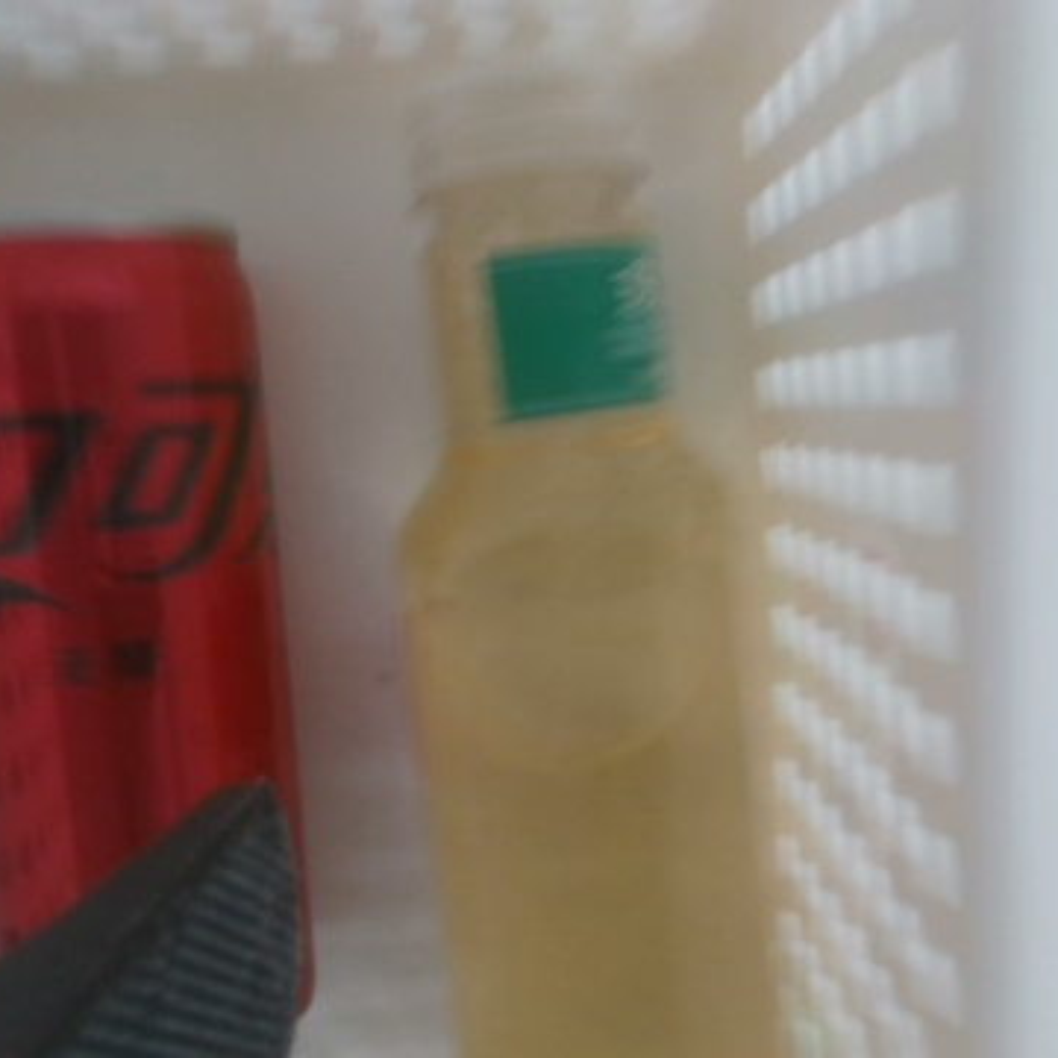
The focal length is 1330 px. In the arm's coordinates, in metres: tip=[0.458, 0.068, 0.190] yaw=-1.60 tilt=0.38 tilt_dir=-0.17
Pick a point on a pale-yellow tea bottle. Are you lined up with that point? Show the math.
Pale-yellow tea bottle: pixel (577, 648)
Spot straight below the gripper: (670, 714)
Error right in the image ≈ -0.014 m
Error up in the image ≈ 0.012 m
Image right, in the arm's axes = (cos(yaw), sin(yaw)) = (cos(-1.60), sin(-1.60)) = (-0.029, -1.000)
Image up, in the arm's axes = (-sin(yaw), cos(yaw)) = (1.000, -0.029)
Move = error right × image right + error up × image up = -0.014 × (-0.029, -1.000) + 0.012 × (1.000, -0.029) = (0.012, 0.014) m
Target = tip + move = (0.458, 0.068) + (0.012, 0.014) = (0.470, 0.082) m
Length of the move = √(0.012² + 0.014²) = 0.018 m
Lined up (within 0.02 m)? 0.018 < 0.02, so yes
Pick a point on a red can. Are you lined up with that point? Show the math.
Red can: pixel (95, 559)
Spot straight below the gripper: (670, 714)
Error right in the image ≈ -0.086 m
Error up in the image ≈ 0.029 m
Image right, in the arm's axes = (cos(yaw), sin(yaw)) = (cos(-1.60), sin(-1.60)) = (-0.029, -1.000)
Image up, in the arm's axes = (-sin(yaw), cos(yaw)) = (1.000, -0.029)
Move = error right × image right + error up × image up = -0.086 × (-0.029, -1.000) + 0.029 × (1.000, -0.029) = (0.031, 0.085) m
Target = tip + move = (0.458, 0.068) + (0.031, 0.085) = (0.489, 0.153) m
Length of the move = √(0.031² + 0.085²) = 0.090 m
Lined up (within 0.02 m)? 0.090 ≥ 0.02, so no
